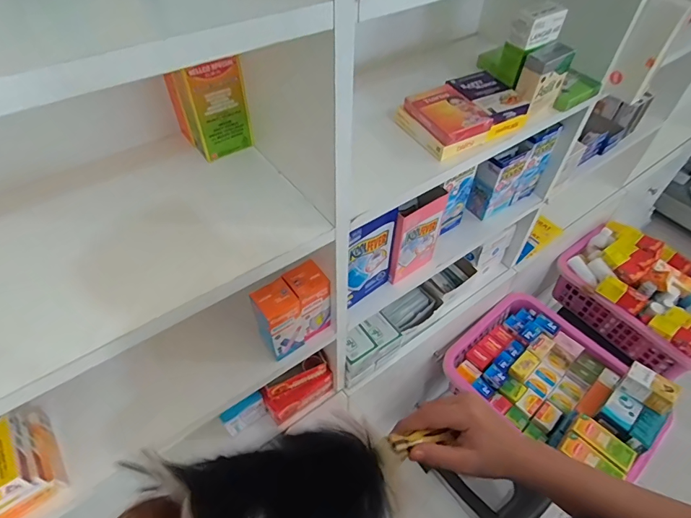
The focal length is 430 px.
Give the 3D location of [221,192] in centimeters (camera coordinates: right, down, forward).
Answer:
(-13.9, -7.4, 48.9)

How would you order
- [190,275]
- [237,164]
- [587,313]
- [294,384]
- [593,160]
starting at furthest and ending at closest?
[587,313] > [593,160] > [294,384] > [237,164] > [190,275]

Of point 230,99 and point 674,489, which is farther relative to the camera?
point 674,489

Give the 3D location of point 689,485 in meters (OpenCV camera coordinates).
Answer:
(1.634, 1.077, 1.940)

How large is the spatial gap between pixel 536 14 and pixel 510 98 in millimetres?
99

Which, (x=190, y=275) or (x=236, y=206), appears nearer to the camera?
(x=190, y=275)

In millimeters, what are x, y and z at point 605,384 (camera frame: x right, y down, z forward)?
(567, 275, 902)

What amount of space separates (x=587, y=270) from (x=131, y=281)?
1.070 metres

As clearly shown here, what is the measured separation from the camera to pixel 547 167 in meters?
0.767

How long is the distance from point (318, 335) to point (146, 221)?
0.273m

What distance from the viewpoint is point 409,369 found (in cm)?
110.2

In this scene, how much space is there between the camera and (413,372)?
111.0 centimetres

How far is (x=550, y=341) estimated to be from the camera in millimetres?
947

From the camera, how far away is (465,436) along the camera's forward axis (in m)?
0.395

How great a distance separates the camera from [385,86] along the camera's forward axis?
1.974 ft

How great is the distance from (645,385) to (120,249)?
930mm

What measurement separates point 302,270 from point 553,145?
506mm

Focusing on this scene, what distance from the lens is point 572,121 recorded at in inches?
27.30

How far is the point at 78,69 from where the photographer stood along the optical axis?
25.2cm

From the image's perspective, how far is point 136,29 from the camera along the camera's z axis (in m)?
0.387

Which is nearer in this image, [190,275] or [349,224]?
[190,275]

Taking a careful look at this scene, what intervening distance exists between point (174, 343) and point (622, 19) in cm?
84.4

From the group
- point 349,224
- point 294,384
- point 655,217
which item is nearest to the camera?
point 349,224
